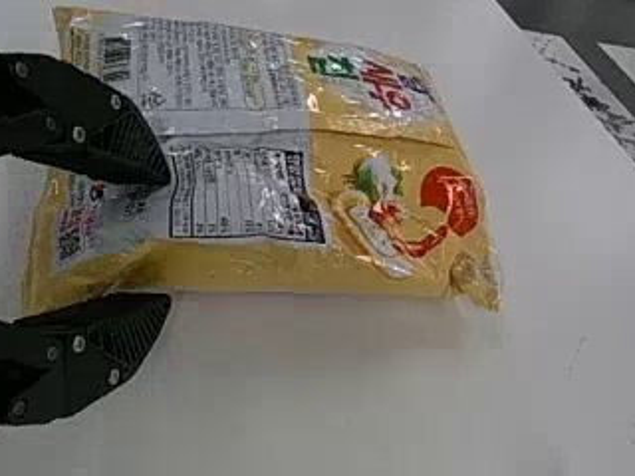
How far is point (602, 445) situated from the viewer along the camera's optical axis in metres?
0.24

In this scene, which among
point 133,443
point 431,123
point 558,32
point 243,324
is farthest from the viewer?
point 558,32

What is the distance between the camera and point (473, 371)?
23.9cm

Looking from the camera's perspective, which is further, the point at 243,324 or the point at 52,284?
the point at 243,324

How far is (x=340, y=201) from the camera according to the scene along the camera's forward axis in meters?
0.21

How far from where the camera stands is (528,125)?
407 mm

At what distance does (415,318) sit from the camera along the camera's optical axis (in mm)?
247

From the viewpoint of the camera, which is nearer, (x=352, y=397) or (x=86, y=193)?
(x=86, y=193)

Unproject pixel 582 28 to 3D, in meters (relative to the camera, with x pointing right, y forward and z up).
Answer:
(1.759, 2.868, 1.393)

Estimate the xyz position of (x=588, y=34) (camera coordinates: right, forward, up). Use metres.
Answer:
(1.790, 2.856, 1.347)

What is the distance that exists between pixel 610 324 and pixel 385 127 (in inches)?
8.09

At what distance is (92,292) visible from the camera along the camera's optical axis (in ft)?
0.57

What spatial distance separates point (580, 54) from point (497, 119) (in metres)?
2.81

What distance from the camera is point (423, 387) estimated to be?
224 mm

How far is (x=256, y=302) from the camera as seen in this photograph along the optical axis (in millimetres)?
222

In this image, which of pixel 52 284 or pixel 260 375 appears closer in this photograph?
pixel 52 284

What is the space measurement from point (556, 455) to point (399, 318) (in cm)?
10.6

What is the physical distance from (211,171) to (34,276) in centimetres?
8.6

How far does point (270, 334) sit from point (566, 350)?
0.19 m

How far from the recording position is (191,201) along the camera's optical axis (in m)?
0.19

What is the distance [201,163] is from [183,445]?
12.4 centimetres

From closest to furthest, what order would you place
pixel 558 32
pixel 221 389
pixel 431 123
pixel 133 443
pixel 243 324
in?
pixel 133 443 → pixel 221 389 → pixel 243 324 → pixel 431 123 → pixel 558 32

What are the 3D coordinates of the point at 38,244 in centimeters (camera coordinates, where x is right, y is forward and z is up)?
(-12.0, 18.2, -0.3)
